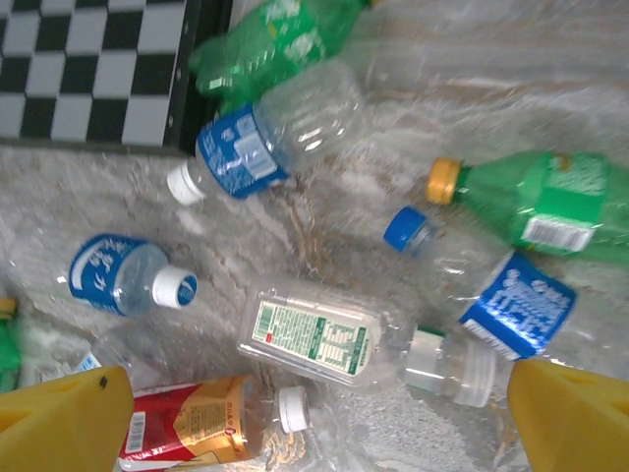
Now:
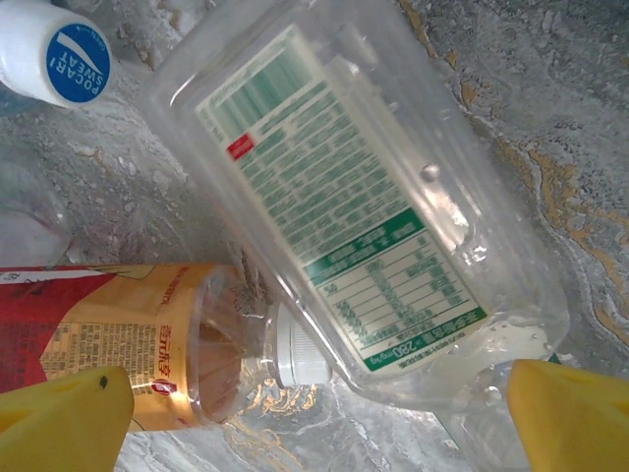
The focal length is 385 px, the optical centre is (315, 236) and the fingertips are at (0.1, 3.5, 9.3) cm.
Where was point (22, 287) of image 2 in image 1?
[160, 394]
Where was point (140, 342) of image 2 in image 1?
[218, 411]
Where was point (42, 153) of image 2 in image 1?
[152, 328]
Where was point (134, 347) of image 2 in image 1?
[215, 414]
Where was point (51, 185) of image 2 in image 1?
[158, 344]
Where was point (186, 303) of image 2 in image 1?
[237, 391]
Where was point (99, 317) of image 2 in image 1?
[198, 402]
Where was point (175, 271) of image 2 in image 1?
[230, 379]
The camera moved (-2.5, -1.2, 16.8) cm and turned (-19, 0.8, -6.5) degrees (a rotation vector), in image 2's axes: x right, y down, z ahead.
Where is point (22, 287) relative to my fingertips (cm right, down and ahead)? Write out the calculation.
Same point in image 1: (160, 394)
Lens distortion: small
Corrected for the turn = (160, 394) rotated by (19, -0.8, 6.5) degrees = (155, 242)
Disparity in x = 155 − 22 = 133 px
Pixels from centre = 155 − 315 = -160 px
Depth = (focal length × move right − pixels from centre × move ahead) ÷ disparity = (385 × (-2.5) − (-160) × 16.8) ÷ 133 = (-962.5 − (-2688)) ÷ 133 = 1725.5 ÷ 133 = 13.0 cm
Right of the camera ≈ -10.1 cm
Down from the camera ≈ 1.8 cm
Offset = (right, down, depth) − fingertips = (-10.1, 1.8, 13.0) − (0.1, 3.5, 9.3) = (-10.2, -1.7, 3.7) cm
If I closed now, would that point be between the fingertips? no
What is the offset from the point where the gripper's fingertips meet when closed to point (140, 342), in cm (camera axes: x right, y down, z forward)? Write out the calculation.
Same point in image 1: (218, 411)
Lens distortion: small
Corrected for the turn = (218, 411) rotated by (19, -0.8, 6.5) degrees = (210, 262)
Disparity in y = 262 − 342 = -80 px
Pixels from centre = 262 − 236 = 26 px
Depth = (focal length × move down − pixels from centre × move ahead) ÷ disparity = (385 × (-1.2) − 26 × 16.8) ÷ (-80) = (-462 − 436.8) ÷ (-80) = -898.8 ÷ (-80) = 11.2 cm
Right of the camera = (x − centre x) × depth ÷ focal length = (140 − 315) × 11.2 ÷ 385 = -5.1 cm
Down from the camera = (y − centre y) × depth ÷ focal length = (342 − 236) × 11.2 ÷ 385 = 3.1 cm
Offset = (right, down, depth) − fingertips = (-5.1, 3.1, 11.2) − (0.1, 3.5, 9.3) = (-5.2, -0.4, 1.9) cm
If I closed now, would that point be between the fingertips? no
